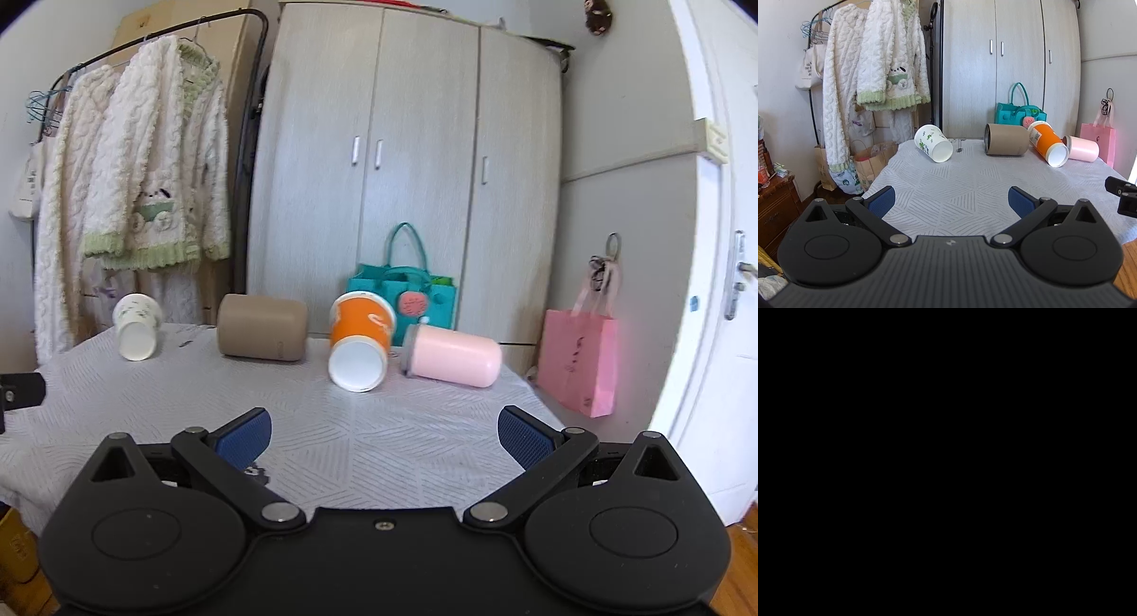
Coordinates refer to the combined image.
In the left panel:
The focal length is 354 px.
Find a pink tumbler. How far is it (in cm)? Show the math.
Pixel: (453, 351)
Opposite edges: (403, 348), (500, 363)
Apparent size = sqrt((500 - 403)^2 + (363 - 348)^2) = 98 px
True size ≈ 11.5 cm
Distance from the camera = focal length * true size / apparent size = 354 * 11.5 / 98 = 41.5 cm
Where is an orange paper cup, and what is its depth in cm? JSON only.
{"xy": [361, 342], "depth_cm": 35.4}
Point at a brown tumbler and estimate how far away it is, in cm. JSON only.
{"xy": [261, 327], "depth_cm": 38.8}
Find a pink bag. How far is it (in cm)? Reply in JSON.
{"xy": [581, 365], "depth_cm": 87.1}
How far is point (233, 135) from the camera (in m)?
1.06
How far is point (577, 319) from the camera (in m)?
0.93
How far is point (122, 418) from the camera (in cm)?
24.2
